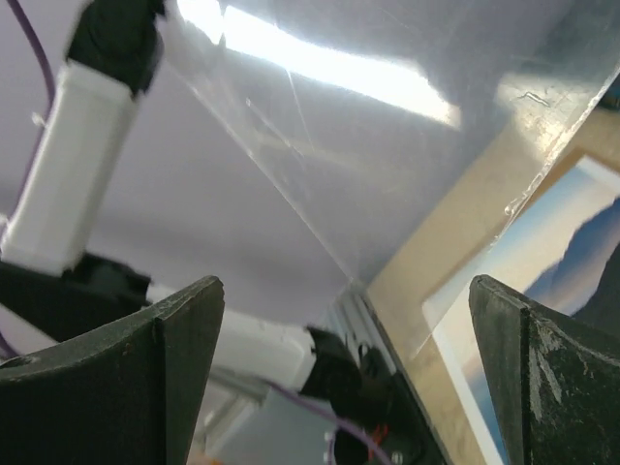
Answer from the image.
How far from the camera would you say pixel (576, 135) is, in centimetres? ~53.8cm.
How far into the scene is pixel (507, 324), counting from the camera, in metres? ~0.110m.
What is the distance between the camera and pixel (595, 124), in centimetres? ~51.9cm.
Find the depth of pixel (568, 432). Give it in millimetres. ~78mm.
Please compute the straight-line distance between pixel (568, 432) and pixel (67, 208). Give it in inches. ~16.2in.
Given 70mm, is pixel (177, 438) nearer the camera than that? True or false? False.
